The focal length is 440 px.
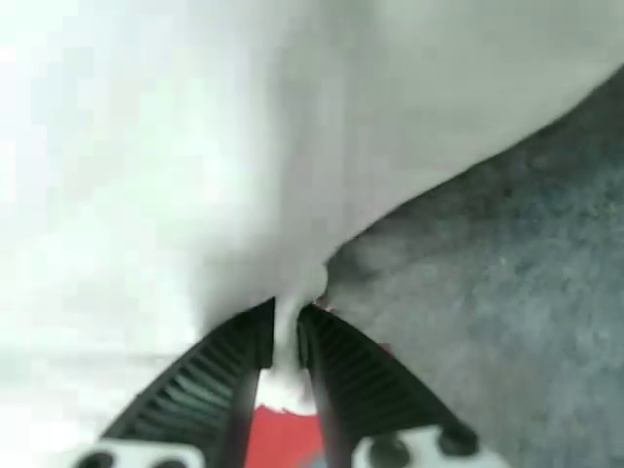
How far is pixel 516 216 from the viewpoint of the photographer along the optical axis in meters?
0.135

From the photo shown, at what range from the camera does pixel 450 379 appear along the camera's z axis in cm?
15.8

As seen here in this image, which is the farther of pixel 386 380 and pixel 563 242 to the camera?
pixel 563 242

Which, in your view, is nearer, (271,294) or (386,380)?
(386,380)

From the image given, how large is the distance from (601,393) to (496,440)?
0.129ft

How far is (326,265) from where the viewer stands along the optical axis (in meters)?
0.154

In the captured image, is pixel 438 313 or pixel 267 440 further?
pixel 267 440

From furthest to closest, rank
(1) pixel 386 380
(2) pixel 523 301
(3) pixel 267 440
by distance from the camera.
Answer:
1. (3) pixel 267 440
2. (2) pixel 523 301
3. (1) pixel 386 380

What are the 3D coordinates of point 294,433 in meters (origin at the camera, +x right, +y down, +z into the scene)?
(-0.006, 0.080, 0.178)

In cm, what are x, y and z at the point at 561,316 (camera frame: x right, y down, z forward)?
(8.0, 2.6, 14.2)

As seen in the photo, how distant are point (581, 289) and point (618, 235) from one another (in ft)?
0.063

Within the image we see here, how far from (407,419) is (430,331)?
0.243 feet

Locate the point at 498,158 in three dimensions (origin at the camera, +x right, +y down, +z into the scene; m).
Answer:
(0.056, -0.023, 0.131)

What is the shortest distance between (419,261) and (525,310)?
0.037 metres

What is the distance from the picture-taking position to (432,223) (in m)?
0.142

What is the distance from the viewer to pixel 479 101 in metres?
0.117

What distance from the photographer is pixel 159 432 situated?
0.081 metres

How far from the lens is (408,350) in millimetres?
159

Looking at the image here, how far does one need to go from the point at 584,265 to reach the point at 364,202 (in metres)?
0.070

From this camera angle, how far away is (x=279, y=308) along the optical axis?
0.426ft

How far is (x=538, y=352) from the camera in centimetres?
14.7

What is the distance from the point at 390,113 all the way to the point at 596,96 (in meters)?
0.056

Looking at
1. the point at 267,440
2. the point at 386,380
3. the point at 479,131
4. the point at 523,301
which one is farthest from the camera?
the point at 267,440
